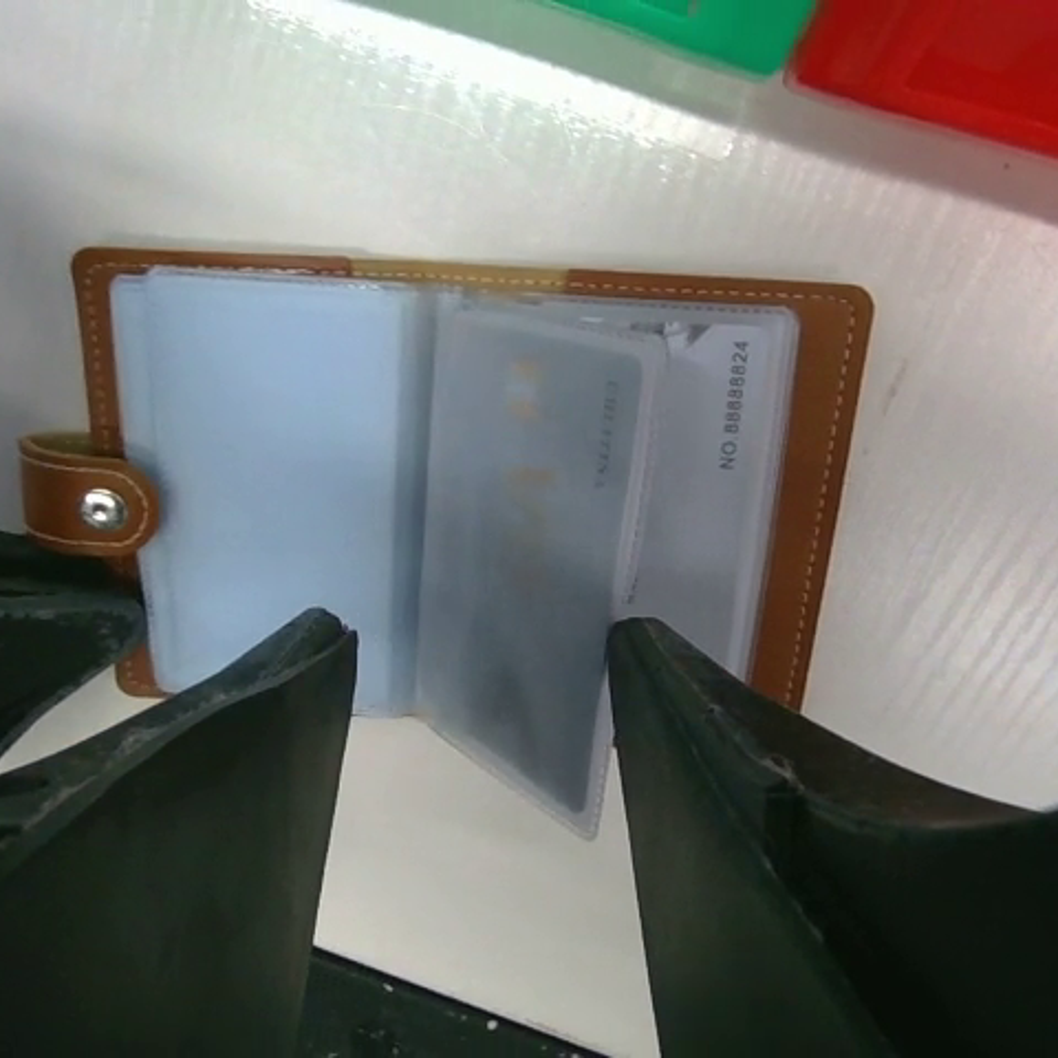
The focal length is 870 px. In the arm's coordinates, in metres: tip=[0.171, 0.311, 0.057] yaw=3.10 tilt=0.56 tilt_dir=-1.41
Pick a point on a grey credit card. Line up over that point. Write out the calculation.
Grey credit card: at (543, 530)
Going straight down, the gripper lands at: (489, 595)
Offset right in the image ≈ 0.010 m
Offset up in the image ≈ 0.015 m
Image right, in the arm's axes = (cos(yaw), sin(yaw)) = (cos(3.10), sin(3.10)) = (-0.999, 0.042)
Image up, in the arm's axes = (-sin(yaw), cos(yaw)) = (-0.042, -0.999)
Move = offset right · image right + offset up · image up = 0.010 · (-0.999, 0.042) + 0.015 · (-0.042, -0.999) = (-0.011, -0.015) m
Goal = tip + move = (0.171, 0.311) + (-0.011, -0.015) = (0.160, 0.296) m
Distance to move = √((-0.011)² + (-0.015)²) = 0.019 m
Already lined up (within 0.02 m)? 0.019 < 0.02, so yes
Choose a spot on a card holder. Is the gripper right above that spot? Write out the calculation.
Card holder: at (829, 508)
Going straight down, the gripper lands at: (489, 595)
Offset right in the image ≈ 0.068 m
Offset up in the image ≈ 0.012 m
Image right, in the arm's axes = (cos(yaw), sin(yaw)) = (cos(3.10), sin(3.10)) = (-0.999, 0.042)
Image up, in the arm's axes = (-sin(yaw), cos(yaw)) = (-0.042, -0.999)
Move = offset right · image right + offset up · image up = 0.068 · (-0.999, 0.042) + 0.012 · (-0.042, -0.999) = (-0.068, -0.009) m
Goal = tip + move = (0.171, 0.311) + (-0.068, -0.009) = (0.103, 0.302) m
Distance to move = √((-0.068)² + (-0.009)²) = 0.069 m
Lined up (within 0.02 m)? 0.069 ≥ 0.02, so no
